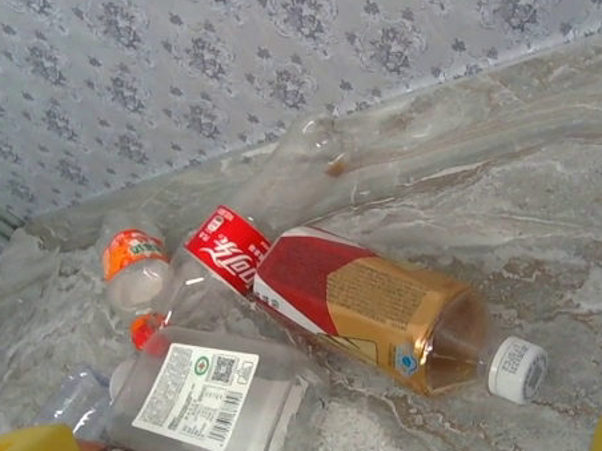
In terms of distance to the camera, between the point at x=133, y=177 and the point at x=453, y=153 the larger belongs to the point at x=133, y=177.
In this image, the depth of the point at x=333, y=40 is roughly 49.1 centimeters.
The estimated depth of the point at x=328, y=375 from the camera is 33.7 centimeters.
The range from the camera to the point at x=141, y=28 is 52.0 centimeters.
